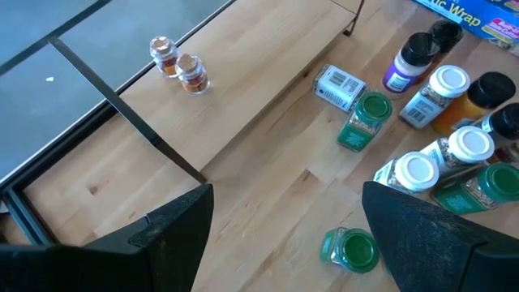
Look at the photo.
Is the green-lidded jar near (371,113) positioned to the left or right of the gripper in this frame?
right
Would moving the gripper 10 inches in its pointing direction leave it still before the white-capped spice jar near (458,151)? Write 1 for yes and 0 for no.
0
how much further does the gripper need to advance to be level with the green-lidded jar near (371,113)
about 9.2 inches
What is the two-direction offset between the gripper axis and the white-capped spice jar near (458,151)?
8.9 inches right and 2.2 inches down
